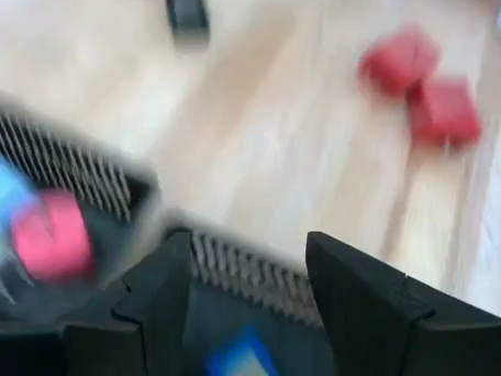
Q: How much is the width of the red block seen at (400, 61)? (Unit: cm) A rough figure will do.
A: 7 centimeters
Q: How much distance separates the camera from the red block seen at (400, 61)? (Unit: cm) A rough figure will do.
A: 31 centimeters
